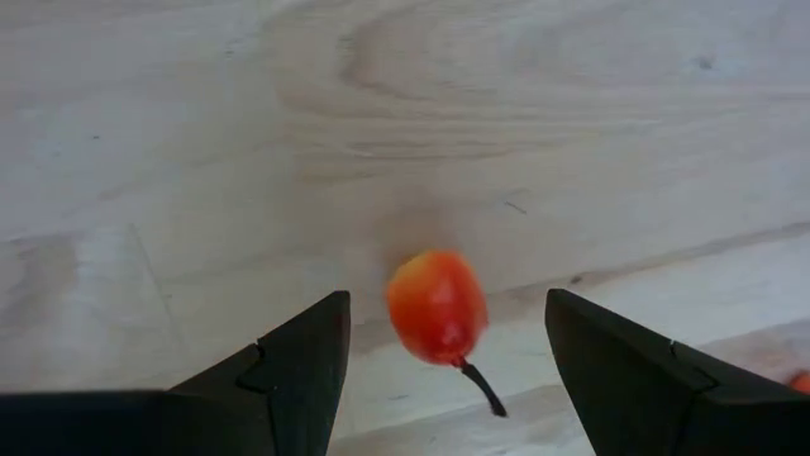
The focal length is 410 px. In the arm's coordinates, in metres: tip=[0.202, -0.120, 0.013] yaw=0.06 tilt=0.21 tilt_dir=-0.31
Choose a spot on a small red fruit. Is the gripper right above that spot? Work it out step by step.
Small red fruit: at (437, 304)
Spot straight below the gripper: (445, 303)
Offset right in the image ≈ -0.003 m
Offset up in the image ≈ 0.002 m
Image right, in the arm's axes = (cos(yaw), sin(yaw)) = (cos(0.06), sin(0.06)) = (0.998, 0.060)
Image up, in the arm's axes = (-sin(yaw), cos(yaw)) = (-0.060, 0.998)
Move = offset right × image right + offset up × image up = -0.003 × (0.998, 0.060) + 0.002 × (-0.060, 0.998) = (-0.003, 0.002) m
New position = tip + move = (0.202, -0.120) + (-0.003, 0.002) = (0.199, -0.118) m
Length of the move = √((-0.003)² + 0.002²) = 0.004 m
Lined up (within 0.02 m)? 0.004 < 0.02, so yes
